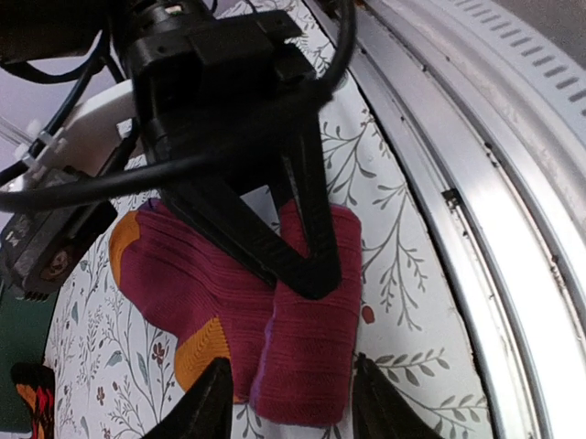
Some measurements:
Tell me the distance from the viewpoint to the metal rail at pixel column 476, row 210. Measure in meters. roughly 0.121 m
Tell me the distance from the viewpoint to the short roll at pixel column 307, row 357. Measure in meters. roughly 0.103 m
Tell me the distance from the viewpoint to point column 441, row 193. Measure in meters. roughly 0.135 m
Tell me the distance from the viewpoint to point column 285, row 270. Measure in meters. roughly 0.112 m
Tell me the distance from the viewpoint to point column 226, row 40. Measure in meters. roughly 0.089 m
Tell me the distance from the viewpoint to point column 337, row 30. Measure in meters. roughly 0.237 m
